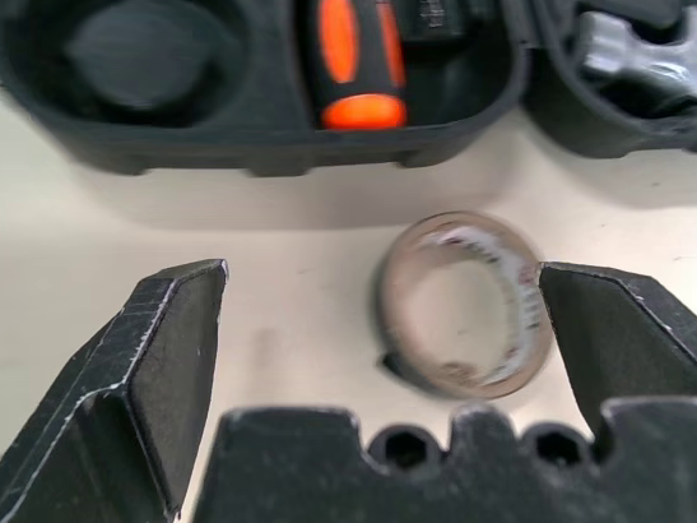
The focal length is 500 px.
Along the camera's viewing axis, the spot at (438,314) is 0.141 m out.
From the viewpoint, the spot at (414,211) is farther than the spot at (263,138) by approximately 0.033 m.
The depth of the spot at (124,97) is 0.125 m.
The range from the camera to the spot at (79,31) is 0.127 m.
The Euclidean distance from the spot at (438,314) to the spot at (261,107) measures 0.073 m.
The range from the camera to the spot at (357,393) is 0.135 m.
